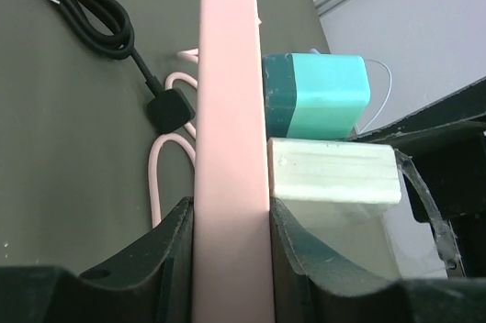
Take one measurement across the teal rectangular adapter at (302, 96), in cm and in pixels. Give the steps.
Actual size ≈ 4.4 cm
Edges: (265, 96), (369, 96)
Size in the image = 369 − 265 = 104 px
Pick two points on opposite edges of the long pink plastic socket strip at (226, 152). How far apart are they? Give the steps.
Actual size ≈ 2.5 cm
Edges: (197, 152), (265, 152)
Size in the image = 265 − 197 = 68 px
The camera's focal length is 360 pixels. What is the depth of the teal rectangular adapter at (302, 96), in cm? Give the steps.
Depth = focal length × actual size / size in the image = 360 × 4.4 / 104 = 15.2 cm
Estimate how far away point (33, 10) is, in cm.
28.1
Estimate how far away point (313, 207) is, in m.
0.153
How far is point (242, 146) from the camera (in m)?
0.133
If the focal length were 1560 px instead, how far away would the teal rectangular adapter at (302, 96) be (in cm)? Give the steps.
Depth = focal length × actual size / size in the image = 1560 × 4.4 / 104 = 66.0 cm
